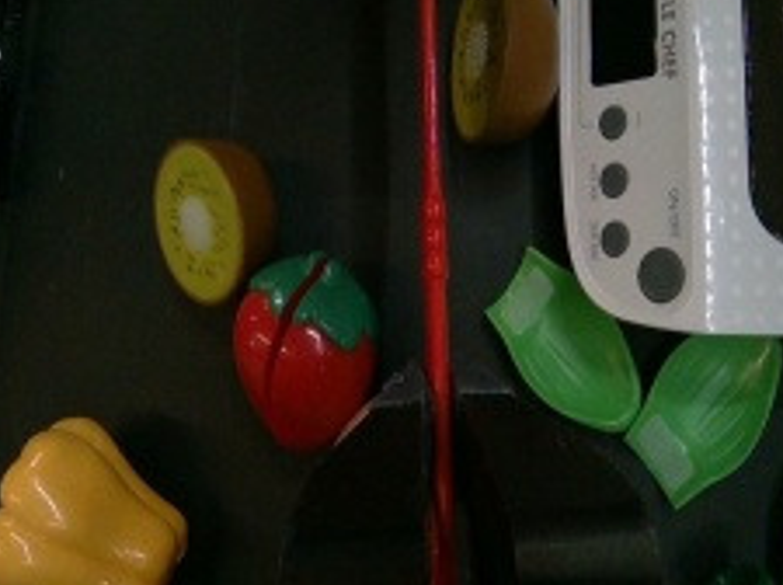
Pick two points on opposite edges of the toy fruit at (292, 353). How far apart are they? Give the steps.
Real span ≈ 4.5 cm
Edge pixels: (234, 353), (374, 353)
Span in pixels = 374 - 234 = 140 px
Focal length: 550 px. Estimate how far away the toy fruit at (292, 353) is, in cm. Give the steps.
Distance = focal length · real span / span in pixels = 550 · 4.5 / 140 = 17.7 cm
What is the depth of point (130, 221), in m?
0.233
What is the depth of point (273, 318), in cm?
17.3
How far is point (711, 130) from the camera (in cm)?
17.0
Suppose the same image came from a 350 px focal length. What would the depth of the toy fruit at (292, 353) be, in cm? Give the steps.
Distance = focal length · real span / span in pixels = 350 · 4.5 / 140 = 11.2 cm
